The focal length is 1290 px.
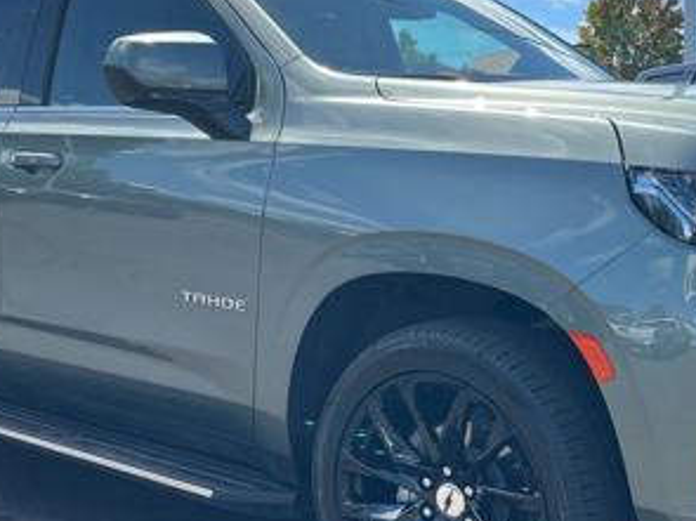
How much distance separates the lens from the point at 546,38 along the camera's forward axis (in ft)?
15.3

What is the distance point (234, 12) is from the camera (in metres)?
3.79

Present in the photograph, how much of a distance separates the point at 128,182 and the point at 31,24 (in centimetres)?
99

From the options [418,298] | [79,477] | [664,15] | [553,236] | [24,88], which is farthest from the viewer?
[664,15]

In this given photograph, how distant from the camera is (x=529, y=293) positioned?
295 centimetres

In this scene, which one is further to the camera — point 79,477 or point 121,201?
point 79,477

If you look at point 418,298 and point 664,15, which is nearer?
point 418,298

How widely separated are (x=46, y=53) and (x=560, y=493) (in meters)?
2.44

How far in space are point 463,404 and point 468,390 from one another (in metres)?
0.05

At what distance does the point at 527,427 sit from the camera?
2.98 metres

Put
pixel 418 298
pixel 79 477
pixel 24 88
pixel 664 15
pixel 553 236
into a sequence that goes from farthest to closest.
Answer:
pixel 664 15, pixel 79 477, pixel 24 88, pixel 418 298, pixel 553 236

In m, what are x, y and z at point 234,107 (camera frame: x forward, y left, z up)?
(3.64, 0.31, 0.43)

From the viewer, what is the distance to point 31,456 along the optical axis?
560cm

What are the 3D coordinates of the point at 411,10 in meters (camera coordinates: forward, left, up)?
(4.30, -0.21, 0.83)

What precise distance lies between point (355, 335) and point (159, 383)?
66 centimetres

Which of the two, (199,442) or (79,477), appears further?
(79,477)

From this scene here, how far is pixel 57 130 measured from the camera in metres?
4.15

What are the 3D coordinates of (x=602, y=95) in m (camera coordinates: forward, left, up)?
(3.25, -0.65, 0.42)

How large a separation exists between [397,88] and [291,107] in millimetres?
305

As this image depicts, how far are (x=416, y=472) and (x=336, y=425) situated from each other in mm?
247

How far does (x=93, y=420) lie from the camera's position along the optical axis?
4.24 m

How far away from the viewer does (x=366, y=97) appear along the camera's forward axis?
11.2ft

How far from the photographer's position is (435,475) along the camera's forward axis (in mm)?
3251
